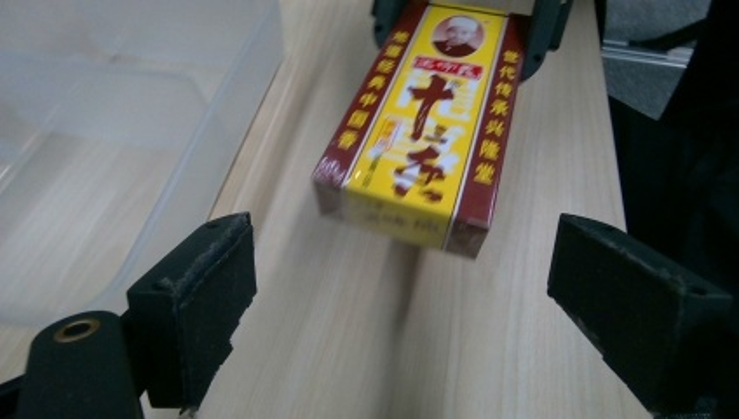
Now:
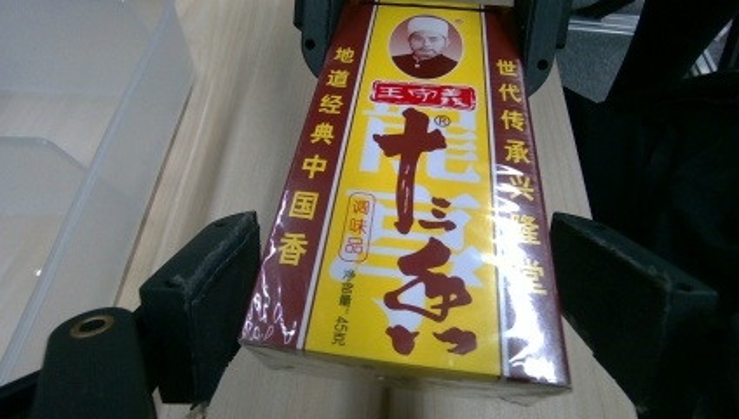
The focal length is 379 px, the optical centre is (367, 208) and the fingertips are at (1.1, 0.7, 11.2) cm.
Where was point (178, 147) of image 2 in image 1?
[265, 108]
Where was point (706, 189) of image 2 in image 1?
out of view
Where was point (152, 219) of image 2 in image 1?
[240, 161]
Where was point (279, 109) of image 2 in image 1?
[349, 85]
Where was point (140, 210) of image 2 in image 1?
[232, 152]
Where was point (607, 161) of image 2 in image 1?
[649, 168]
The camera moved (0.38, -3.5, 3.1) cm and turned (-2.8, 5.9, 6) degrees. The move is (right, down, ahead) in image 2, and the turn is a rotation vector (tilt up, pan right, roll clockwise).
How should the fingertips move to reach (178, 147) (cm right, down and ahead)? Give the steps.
Same point in image 1: (265, 108)
Lens distortion: small
With the camera's turn undone = (265, 108) rotated by (2.8, -5.9, -6) degrees = (209, 98)
Disparity in y = 98 - 147 = -49 px
Pixels from centre = 98 - 208 = -110 px
Depth = (focal length * move down - pixels from centre * move ahead) / disparity = (379 * (-3.5) - (-110) * 3.1) / (-49) = (-1326.5 - (-341)) / (-49) = -985.5 / (-49) = 20.1 cm
Right of the camera = (x - centre x) * depth / focal length = (178 - 367) * 20.1 / 379 = -10.0 cm
Down from the camera = (y - centre y) * depth / focal length = (147 - 208) * 20.1 / 379 = -3.2 cm
From the fingertips = (right, down, depth) - fingertips = (-10.0, -3.2, 20.1) - (1.1, 0.7, 11.2) = (-11.1, -3.9, 8.9) cm
If I closed now, would that point be between the fingertips? no
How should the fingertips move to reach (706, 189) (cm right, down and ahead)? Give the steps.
Same point in image 1: out of view, so can't triangulate
Depth by eye: about 23.9 cm
Right of the camera: about 21.7 cm
Down from the camera: about -1.2 cm
From the fingertips = (right, down, depth) - fingertips = (21.7, -1.2, 23.9) - (1.1, 0.7, 11.2) = (20.6, -1.9, 12.7) cm
If I closed now, would that point be between the fingertips? no
